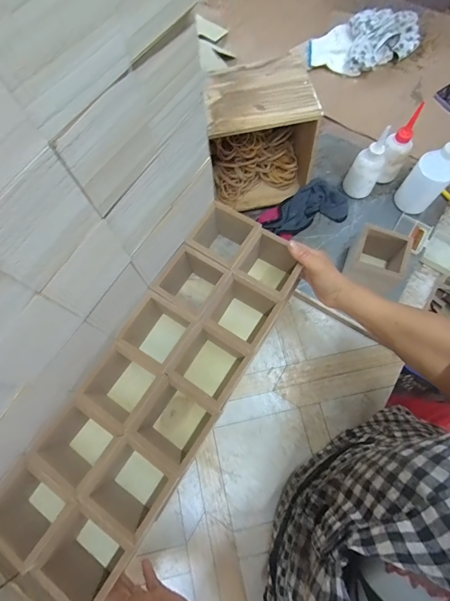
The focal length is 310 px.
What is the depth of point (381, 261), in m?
0.565
